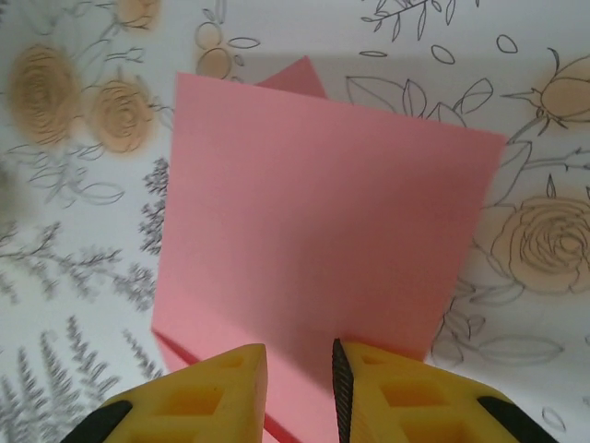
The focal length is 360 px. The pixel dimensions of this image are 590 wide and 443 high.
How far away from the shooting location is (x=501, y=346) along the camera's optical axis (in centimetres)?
10.1

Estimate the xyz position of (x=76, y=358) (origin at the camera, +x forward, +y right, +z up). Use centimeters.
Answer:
(15.4, -9.5, -5.9)

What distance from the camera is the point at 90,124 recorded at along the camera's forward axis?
0.139m

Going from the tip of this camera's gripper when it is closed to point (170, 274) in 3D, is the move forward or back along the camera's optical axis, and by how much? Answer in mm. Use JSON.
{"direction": "forward", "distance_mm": 34}

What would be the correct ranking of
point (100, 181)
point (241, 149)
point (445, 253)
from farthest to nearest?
point (100, 181) > point (241, 149) > point (445, 253)

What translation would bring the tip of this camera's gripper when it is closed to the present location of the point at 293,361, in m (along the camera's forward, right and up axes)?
(0.010, -0.002, -0.005)

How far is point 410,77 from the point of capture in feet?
0.333

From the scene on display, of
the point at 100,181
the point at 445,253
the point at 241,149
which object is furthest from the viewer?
the point at 100,181

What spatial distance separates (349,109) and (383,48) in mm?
26

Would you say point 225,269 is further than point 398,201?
Yes

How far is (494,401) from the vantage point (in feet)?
0.199

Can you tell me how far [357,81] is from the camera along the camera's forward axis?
4.18 inches

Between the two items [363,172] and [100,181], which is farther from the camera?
[100,181]

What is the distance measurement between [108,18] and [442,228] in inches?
5.40

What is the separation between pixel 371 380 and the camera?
69mm

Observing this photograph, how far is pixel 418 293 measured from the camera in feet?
0.285

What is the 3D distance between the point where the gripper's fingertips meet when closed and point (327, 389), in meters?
0.013

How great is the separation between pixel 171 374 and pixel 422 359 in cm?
6.1

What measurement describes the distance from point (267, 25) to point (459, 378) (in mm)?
110

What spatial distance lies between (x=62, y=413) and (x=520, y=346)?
186mm

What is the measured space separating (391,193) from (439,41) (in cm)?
4.7

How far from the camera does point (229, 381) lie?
7.0 centimetres

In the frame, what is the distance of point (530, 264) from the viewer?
9.7cm

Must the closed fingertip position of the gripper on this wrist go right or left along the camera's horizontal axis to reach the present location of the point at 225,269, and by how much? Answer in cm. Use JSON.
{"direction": "left", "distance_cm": 2.4}

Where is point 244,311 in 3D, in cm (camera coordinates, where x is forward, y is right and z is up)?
(10.9, -1.6, -2.7)

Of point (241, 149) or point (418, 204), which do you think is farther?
point (241, 149)

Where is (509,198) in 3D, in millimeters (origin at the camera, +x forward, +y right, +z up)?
(97, 57, 6)
